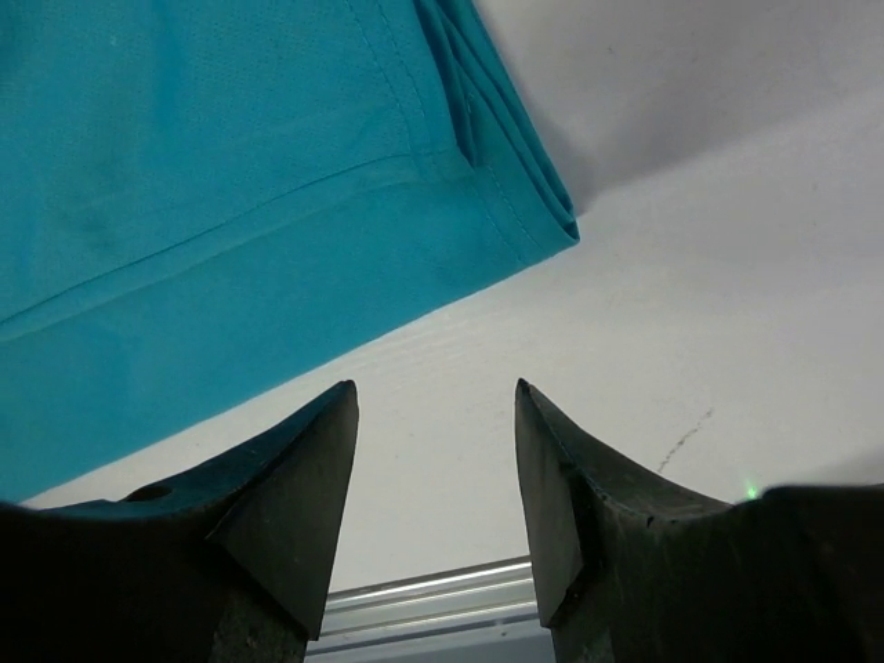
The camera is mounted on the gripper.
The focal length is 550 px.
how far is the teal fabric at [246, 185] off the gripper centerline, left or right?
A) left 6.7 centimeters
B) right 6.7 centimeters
A

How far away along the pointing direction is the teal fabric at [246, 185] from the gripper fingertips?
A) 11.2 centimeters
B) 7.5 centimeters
B

